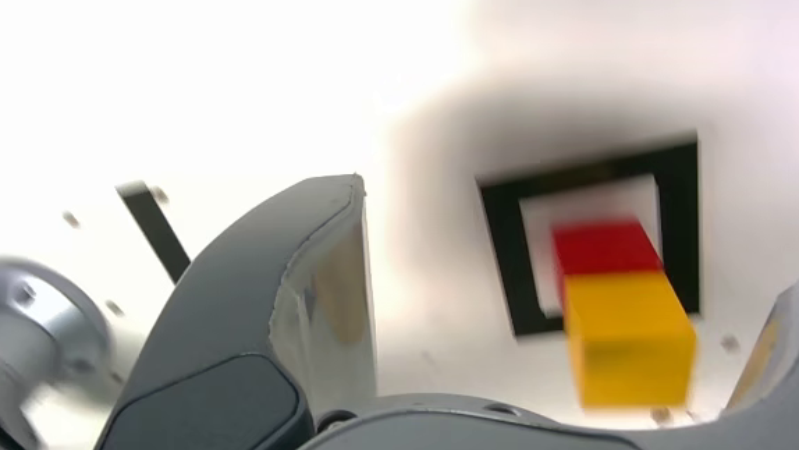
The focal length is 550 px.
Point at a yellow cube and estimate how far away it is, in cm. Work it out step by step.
Position in the image: (629, 330)
Edges: (629, 273), (629, 406)
Apparent size = 406 − 273 = 133 px
Physical size ≈ 5.5 cm
Distance = focal length × physical size / apparent size = 550 × 5.5 / 133 = 22.7 cm
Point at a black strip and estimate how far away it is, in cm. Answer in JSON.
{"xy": [144, 208], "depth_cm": 30.6}
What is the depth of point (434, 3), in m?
0.23
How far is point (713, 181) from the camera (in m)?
0.25
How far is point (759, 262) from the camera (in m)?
0.26
